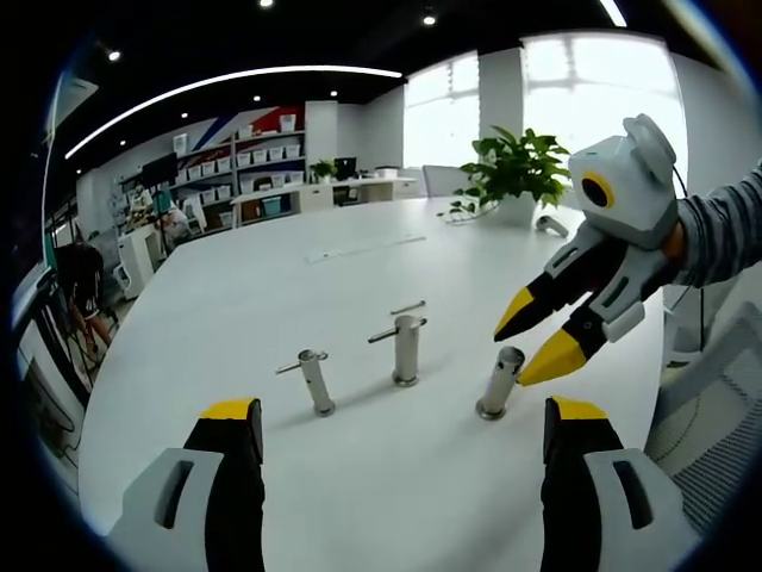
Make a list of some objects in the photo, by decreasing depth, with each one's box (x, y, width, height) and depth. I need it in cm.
1. white plastic bin: [286, 144, 15, 14]; 412.9 cm
2. white plastic bin: [268, 147, 17, 14]; 394.9 cm
3. white plastic bin: [280, 114, 16, 18]; 382.6 cm
4. white plastic bin: [217, 185, 14, 15]; 372.6 cm
5. black computer monitor: [335, 157, 22, 24]; 336.2 cm
6. green potted plant: [311, 160, 26, 24]; 297.0 cm
7. green potted plant: [438, 126, 132, 100]; 69.1 cm
8. metal pin: [368, 315, 59, 72]; 18.9 cm
9. metal cylinder: [298, 349, 37, 68]; 15.9 cm
10. metal cylinder: [476, 346, 49, 75]; 15.2 cm

